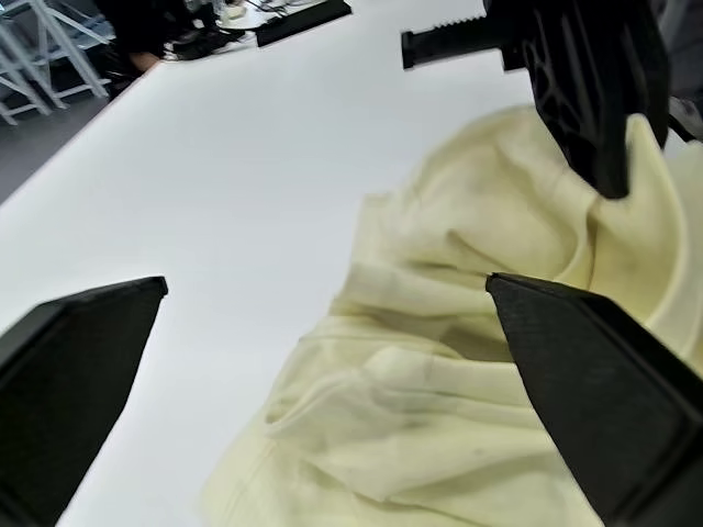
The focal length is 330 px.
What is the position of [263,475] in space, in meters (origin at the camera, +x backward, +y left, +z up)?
(-0.151, 0.039, -0.089)

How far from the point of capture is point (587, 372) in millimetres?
61

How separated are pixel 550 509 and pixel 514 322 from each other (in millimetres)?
85

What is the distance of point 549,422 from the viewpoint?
0.072 m

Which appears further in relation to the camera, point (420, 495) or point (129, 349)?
point (420, 495)

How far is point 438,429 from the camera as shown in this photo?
135mm

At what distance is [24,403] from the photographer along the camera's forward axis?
53mm

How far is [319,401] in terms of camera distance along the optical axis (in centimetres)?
13.3

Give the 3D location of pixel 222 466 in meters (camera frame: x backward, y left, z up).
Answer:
(-0.159, 0.061, -0.090)

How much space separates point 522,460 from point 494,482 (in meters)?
0.013

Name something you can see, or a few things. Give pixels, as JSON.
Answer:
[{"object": "shirt", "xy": [439, 363]}]

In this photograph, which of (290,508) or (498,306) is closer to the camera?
(498,306)

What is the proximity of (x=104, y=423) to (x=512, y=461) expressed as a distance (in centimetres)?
13.3

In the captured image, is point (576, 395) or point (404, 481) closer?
point (576, 395)

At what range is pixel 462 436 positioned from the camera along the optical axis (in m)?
0.132

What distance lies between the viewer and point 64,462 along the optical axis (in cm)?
6.1

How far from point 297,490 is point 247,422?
0.044 metres

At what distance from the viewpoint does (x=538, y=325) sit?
0.075m
